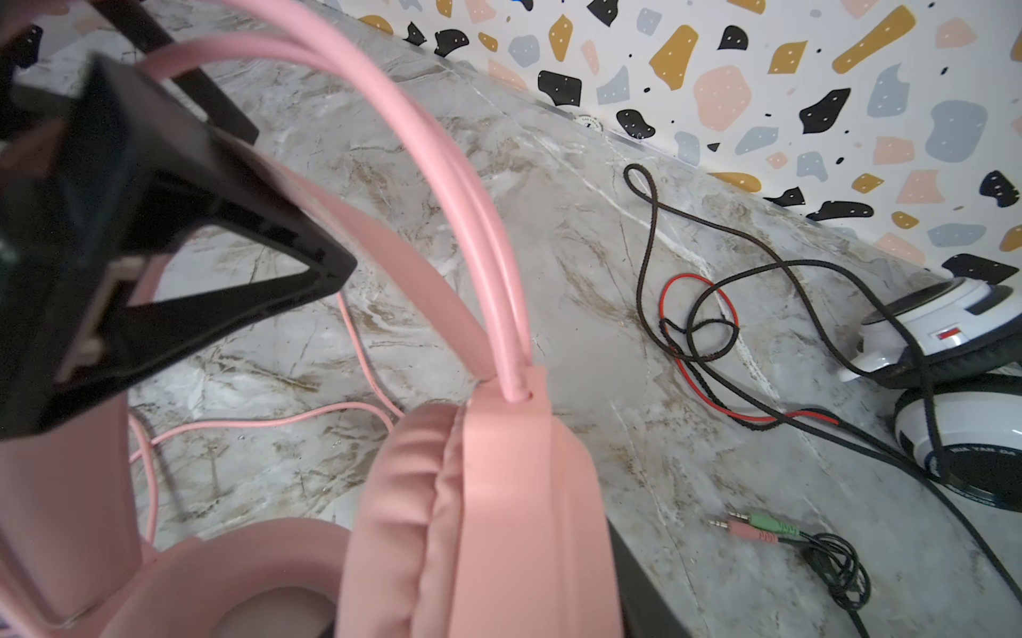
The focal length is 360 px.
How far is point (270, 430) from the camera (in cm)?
25.3
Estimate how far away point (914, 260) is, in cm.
41.5
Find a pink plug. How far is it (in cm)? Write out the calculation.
Location: (743, 530)
Edges: (711, 520), (778, 540)
Apparent size = sqrt((778 - 711)^2 + (540 - 520)^2) = 70 px
Actual size: about 4.7 cm
Depth = focal length * actual size / apparent size = 360 * 4.7 / 70 = 24.2 cm
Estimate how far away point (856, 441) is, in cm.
30.0
